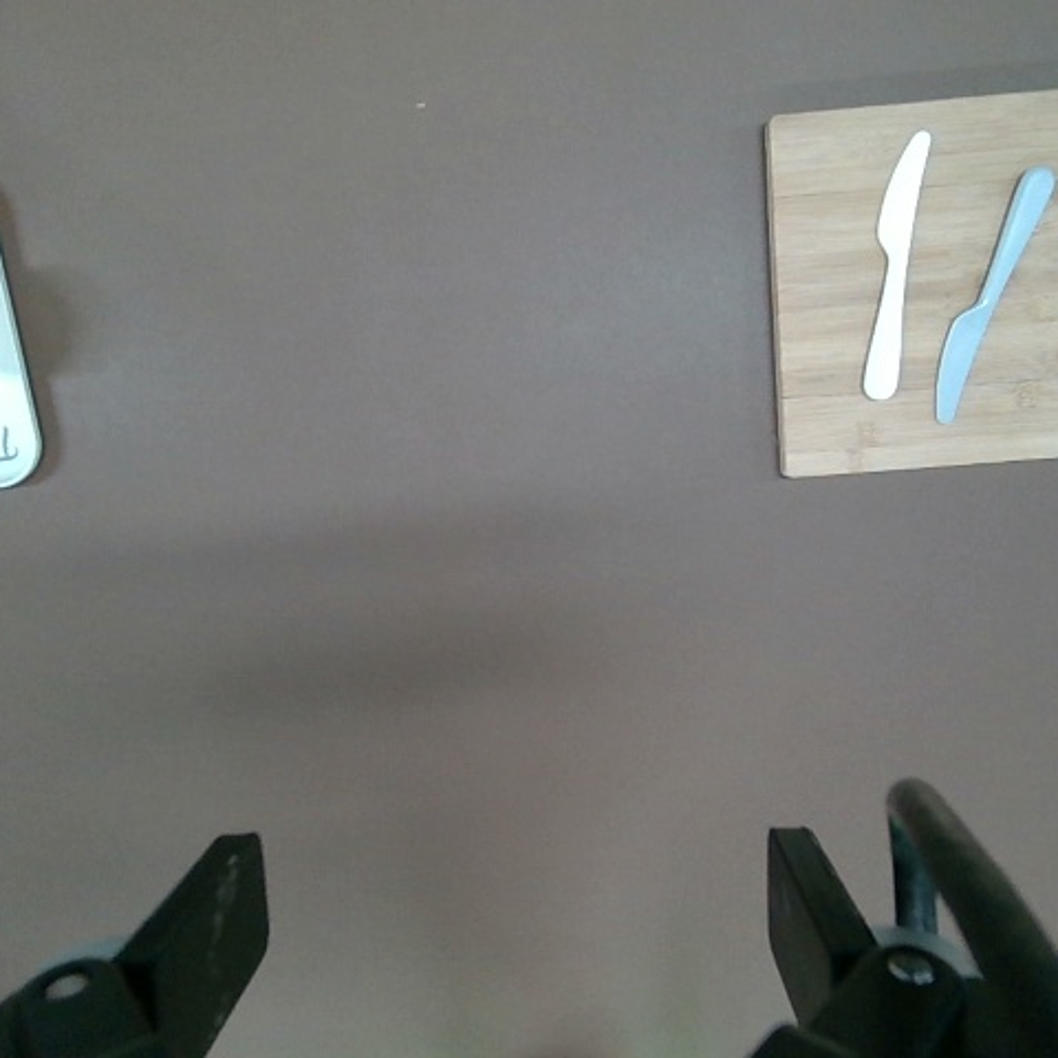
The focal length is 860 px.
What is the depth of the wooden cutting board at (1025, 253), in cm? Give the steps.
Actual size ~ 23.8 cm
Edge pixels: (1012, 94), (1042, 457)
Size in the image = sqrt((1042 - 1012)**2 + (457 - 94)**2) = 364 px
Depth = focal length * actual size / size in the image = 860 * 23.8 / 364 = 56.2 cm
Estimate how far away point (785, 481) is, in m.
0.60
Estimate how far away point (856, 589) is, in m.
0.61
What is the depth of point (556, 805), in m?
0.64
